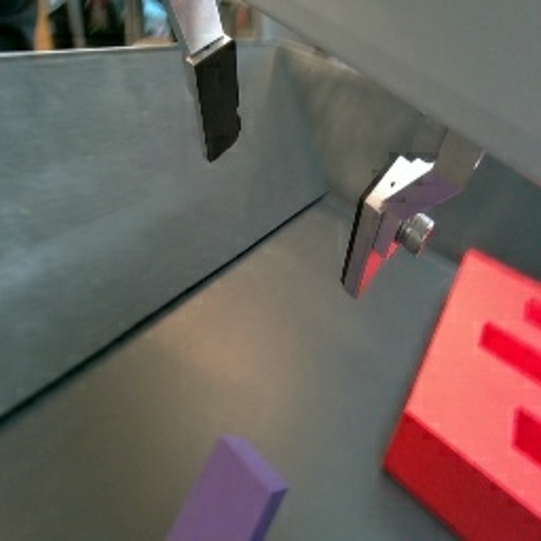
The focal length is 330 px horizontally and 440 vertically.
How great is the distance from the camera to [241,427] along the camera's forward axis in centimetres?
25.7

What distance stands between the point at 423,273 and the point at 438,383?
0.22m

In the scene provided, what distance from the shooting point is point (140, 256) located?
317 millimetres

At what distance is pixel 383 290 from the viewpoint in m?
0.40

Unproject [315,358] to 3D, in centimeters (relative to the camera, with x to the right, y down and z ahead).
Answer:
(4.9, 6.3, 31.5)

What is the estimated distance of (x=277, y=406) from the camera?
10.79 inches

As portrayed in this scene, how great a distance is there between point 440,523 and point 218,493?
0.18 metres

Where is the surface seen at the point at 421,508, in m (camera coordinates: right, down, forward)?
(0.113, 0.129, 0.235)

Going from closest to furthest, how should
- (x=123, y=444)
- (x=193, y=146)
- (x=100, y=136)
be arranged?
(x=123, y=444)
(x=100, y=136)
(x=193, y=146)

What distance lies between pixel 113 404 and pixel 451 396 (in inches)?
9.92

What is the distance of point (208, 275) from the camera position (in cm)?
37.0

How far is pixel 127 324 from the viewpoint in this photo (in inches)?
11.66

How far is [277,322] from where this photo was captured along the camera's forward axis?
339 mm

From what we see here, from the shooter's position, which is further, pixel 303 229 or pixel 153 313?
pixel 303 229

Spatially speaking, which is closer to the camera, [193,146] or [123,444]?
[123,444]

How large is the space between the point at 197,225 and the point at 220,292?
0.208 feet

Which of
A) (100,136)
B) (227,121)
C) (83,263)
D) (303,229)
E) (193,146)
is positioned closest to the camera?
(227,121)

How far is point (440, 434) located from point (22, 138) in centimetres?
36.1

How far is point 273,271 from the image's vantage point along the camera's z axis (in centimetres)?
39.3

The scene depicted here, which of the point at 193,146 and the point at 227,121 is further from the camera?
the point at 193,146

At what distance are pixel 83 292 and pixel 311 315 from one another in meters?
0.22

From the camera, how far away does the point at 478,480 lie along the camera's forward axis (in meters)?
0.20

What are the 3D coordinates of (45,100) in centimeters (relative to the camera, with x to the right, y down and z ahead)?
(-19.6, -11.4, 29.2)
